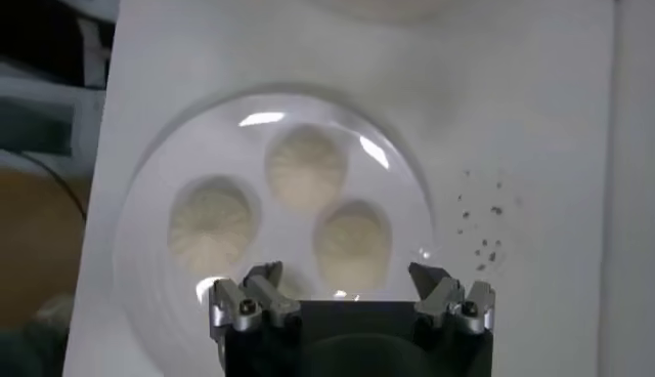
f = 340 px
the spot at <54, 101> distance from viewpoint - 79 centimetres
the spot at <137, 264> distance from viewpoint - 32 centimetres
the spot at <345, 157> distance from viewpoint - 36 centimetres
